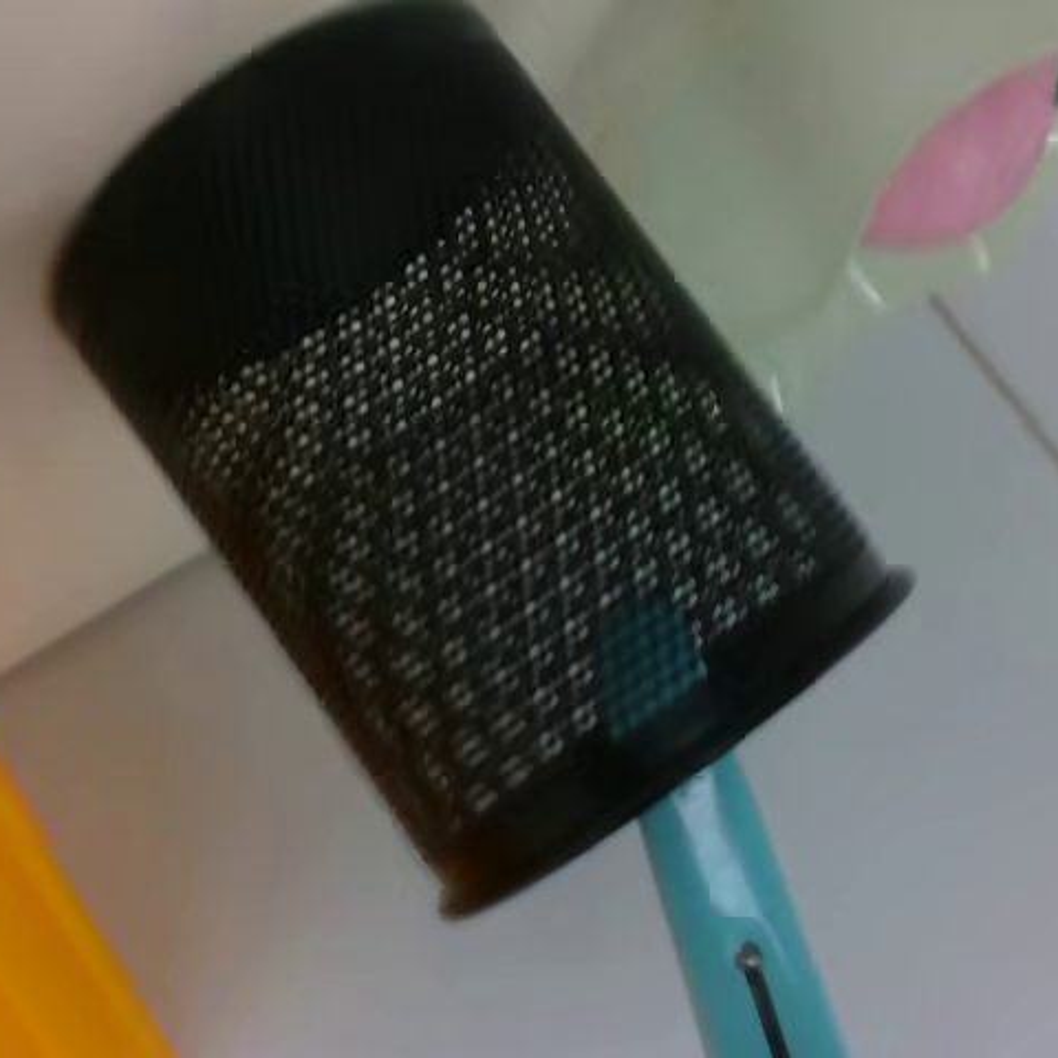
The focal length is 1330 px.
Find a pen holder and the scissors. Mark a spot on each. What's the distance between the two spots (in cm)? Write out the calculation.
Pen holder: at (490, 532), depth ≈ 15.9 cm
Scissors: at (726, 880), depth ≈ 17.2 cm
Gap in the image plane ≈ 5.4 cm
Depth gap = 17.2 - 15.9 = 1.3 cm
Total distance = sqrt(gap in the image plane^2 + depth gap^2) = sqrt(5.4^2 + 1.3^2) = 5.6 cm
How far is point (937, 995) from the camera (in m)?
0.38
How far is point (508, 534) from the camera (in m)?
0.16
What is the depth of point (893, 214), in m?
0.26
